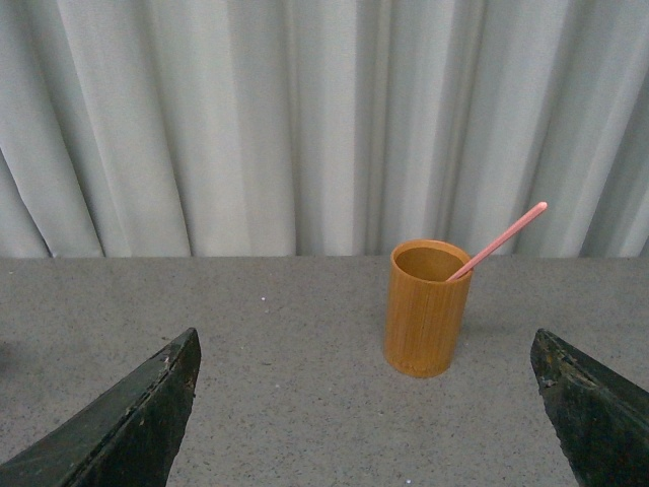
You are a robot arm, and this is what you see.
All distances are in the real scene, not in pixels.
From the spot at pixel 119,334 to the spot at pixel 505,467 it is 44.9 centimetres.
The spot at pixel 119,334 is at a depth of 49.9 centimetres.
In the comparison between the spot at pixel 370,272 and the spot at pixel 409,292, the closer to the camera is the spot at pixel 409,292.
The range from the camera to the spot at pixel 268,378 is 43.7 centimetres.
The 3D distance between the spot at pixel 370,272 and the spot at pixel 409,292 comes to 22.5 centimetres.
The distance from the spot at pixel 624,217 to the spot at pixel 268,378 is 60.3 centimetres.
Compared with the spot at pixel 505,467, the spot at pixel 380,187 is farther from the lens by 28.4 centimetres.
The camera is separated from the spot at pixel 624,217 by 63.4 centimetres.
